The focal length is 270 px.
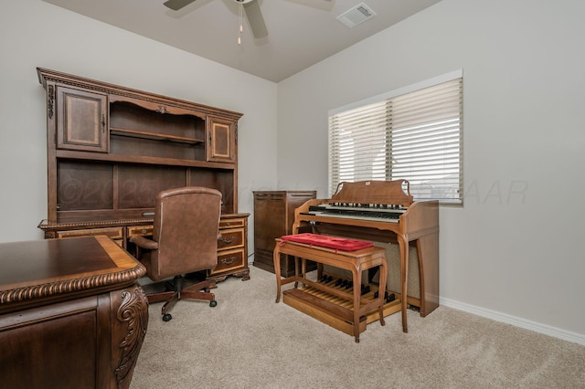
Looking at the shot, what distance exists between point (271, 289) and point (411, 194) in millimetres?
1795

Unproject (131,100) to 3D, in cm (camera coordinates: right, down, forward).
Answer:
(-167, -97, 281)

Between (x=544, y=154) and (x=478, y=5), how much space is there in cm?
138

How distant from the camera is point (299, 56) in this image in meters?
3.63

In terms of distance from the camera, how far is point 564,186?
1.96m

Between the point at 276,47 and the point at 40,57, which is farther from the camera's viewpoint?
the point at 276,47

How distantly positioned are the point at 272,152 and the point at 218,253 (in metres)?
2.04

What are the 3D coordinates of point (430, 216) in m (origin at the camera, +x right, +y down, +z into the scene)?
(1.22, 0.20, 2.40)

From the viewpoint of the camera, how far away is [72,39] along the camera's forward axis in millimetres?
2760

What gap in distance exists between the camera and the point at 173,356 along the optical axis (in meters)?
1.75

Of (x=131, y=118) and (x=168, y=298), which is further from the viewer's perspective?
(x=131, y=118)

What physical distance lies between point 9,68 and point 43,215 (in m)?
1.38

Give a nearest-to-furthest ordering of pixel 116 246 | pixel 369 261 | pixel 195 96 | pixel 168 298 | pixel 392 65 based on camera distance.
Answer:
pixel 116 246 → pixel 369 261 → pixel 168 298 → pixel 392 65 → pixel 195 96

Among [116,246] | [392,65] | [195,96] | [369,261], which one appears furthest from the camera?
[195,96]

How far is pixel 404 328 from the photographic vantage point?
207 centimetres

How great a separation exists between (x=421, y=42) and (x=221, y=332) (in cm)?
322

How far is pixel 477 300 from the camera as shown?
7.75 ft

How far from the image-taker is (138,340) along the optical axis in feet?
2.82

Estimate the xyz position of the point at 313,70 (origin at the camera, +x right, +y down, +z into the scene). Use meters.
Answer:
(0.30, -1.79, 3.91)

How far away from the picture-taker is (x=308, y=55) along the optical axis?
3.60m

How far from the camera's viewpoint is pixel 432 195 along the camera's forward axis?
8.75 ft

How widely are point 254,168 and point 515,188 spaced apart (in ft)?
10.6

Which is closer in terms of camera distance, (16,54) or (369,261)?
(369,261)
